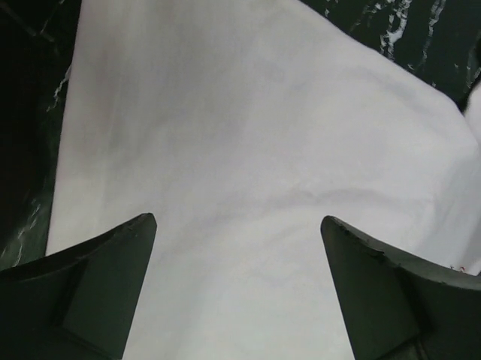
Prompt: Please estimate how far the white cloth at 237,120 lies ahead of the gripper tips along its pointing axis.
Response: 3 in

